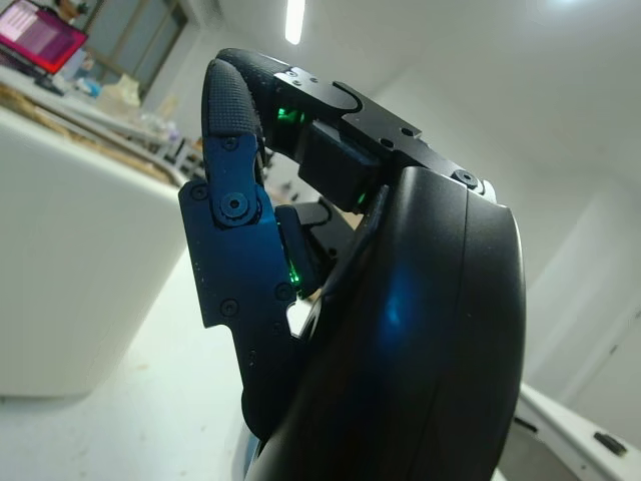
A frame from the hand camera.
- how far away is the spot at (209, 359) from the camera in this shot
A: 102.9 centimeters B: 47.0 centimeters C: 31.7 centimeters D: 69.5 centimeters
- C: 31.7 centimeters
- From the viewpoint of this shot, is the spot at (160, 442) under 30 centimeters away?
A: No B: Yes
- B: Yes
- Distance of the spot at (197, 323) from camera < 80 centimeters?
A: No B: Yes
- B: Yes
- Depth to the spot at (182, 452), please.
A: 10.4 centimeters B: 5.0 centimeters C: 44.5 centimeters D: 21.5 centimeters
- D: 21.5 centimeters
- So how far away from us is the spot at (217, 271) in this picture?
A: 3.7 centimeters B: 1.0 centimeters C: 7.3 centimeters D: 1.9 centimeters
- C: 7.3 centimeters
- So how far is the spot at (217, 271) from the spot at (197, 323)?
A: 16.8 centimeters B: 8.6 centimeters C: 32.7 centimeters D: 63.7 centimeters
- C: 32.7 centimeters
